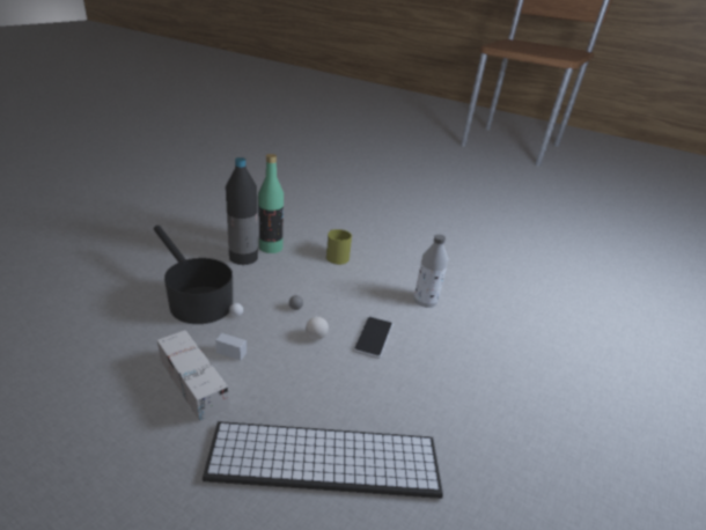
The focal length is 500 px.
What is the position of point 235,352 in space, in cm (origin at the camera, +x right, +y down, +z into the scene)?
(-27.2, 20.2, 111.9)

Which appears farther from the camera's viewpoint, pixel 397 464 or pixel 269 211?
pixel 269 211

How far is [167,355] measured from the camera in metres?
1.030

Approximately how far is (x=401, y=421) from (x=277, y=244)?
72.5cm

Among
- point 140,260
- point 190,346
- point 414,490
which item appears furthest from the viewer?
point 140,260

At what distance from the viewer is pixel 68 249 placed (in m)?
1.450

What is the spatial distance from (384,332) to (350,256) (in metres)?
0.387

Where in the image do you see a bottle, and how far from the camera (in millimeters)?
[431, 273], 1324 millimeters

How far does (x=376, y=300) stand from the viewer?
138.8 centimetres

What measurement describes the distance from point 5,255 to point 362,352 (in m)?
1.083

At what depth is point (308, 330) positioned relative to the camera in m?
1.192

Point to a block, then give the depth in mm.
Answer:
[230,346], 1114 mm

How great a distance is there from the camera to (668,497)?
94.4cm

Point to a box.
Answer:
[193, 375]

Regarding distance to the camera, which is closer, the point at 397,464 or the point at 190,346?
the point at 397,464

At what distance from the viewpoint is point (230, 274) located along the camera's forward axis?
1.279 m

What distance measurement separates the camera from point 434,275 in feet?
4.350

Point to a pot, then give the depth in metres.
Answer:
(197, 281), 1.339 metres

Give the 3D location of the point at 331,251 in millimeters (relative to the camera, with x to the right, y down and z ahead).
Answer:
(-68, -39, 1509)

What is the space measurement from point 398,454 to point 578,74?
231.4 centimetres

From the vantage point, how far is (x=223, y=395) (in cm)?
97.7
